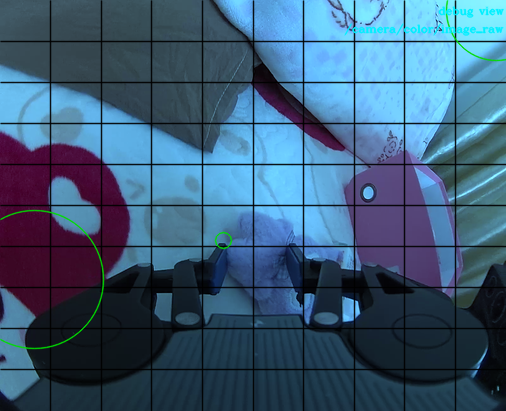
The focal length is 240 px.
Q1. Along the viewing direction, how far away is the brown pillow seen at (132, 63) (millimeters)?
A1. 134

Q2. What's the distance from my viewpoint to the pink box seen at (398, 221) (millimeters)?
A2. 252

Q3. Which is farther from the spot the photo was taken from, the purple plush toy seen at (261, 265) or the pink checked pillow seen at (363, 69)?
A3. pink checked pillow

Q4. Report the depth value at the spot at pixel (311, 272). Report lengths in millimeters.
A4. 105

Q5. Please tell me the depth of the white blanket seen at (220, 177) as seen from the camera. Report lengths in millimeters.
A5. 196

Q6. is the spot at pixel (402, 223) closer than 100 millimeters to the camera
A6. No

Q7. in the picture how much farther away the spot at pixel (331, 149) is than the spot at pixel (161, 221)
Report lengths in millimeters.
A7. 173

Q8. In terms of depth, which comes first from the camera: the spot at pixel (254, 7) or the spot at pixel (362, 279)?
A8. spot at pixel (362, 279)

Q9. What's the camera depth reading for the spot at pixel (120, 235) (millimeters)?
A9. 131

